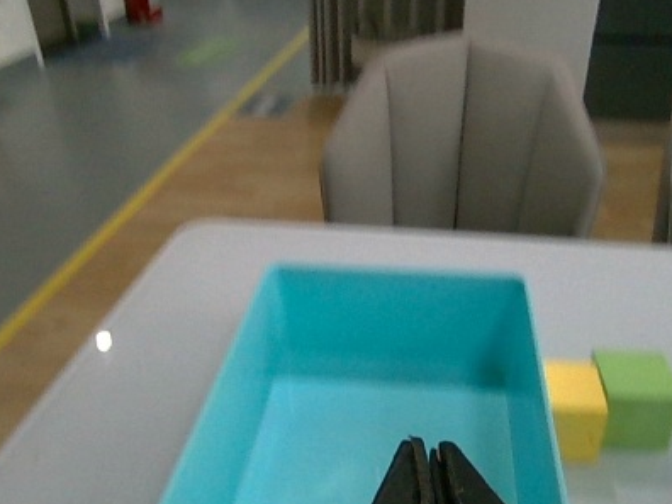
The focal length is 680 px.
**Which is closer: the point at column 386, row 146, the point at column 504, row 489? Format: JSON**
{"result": "point at column 504, row 489"}

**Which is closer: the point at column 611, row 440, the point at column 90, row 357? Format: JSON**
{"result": "point at column 611, row 440"}

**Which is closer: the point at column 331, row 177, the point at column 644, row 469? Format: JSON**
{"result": "point at column 644, row 469"}

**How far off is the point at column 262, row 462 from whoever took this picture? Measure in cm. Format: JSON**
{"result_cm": 55.4}

